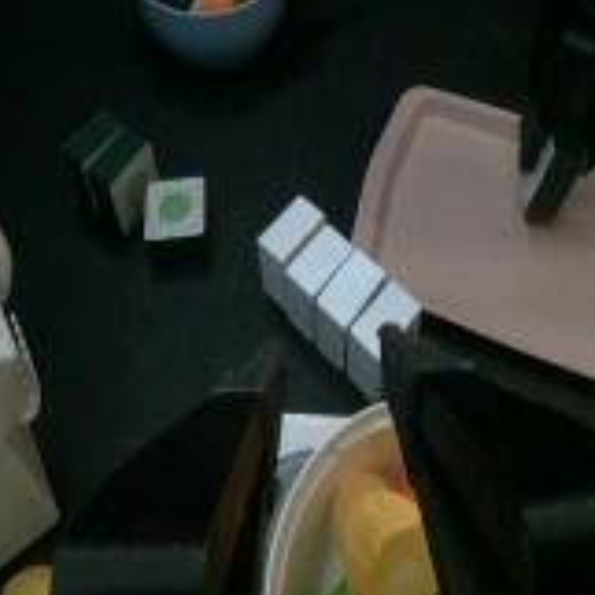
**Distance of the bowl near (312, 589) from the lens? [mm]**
Depth: 266mm.

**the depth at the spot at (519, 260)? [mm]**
Maybe 389mm.

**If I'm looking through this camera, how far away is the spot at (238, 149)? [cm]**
About 44.4cm.

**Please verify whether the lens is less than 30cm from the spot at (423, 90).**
no

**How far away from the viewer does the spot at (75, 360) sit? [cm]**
Around 37.1cm.

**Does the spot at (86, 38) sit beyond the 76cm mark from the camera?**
no

